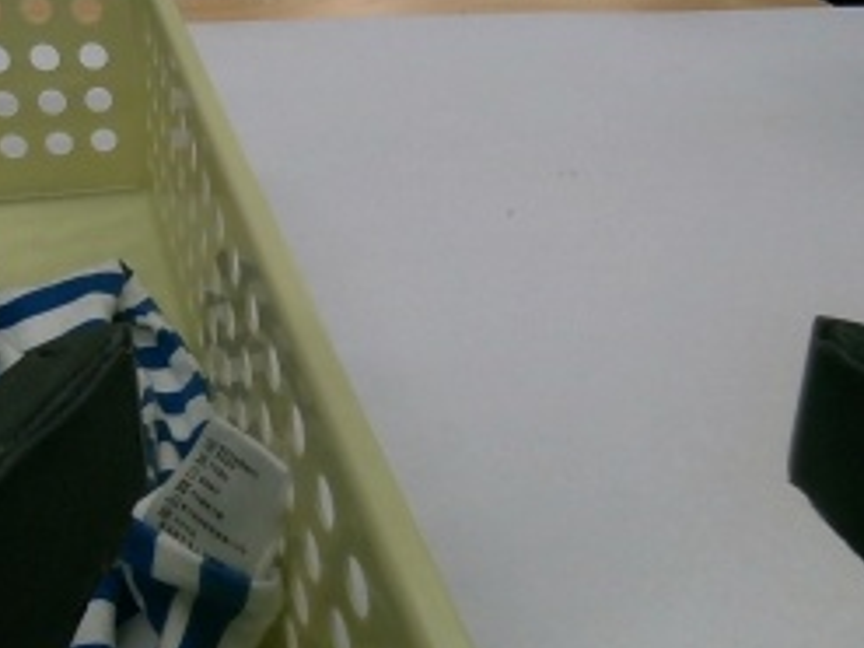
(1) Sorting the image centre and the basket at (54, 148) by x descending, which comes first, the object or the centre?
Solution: The centre
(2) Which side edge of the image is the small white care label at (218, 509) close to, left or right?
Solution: Left
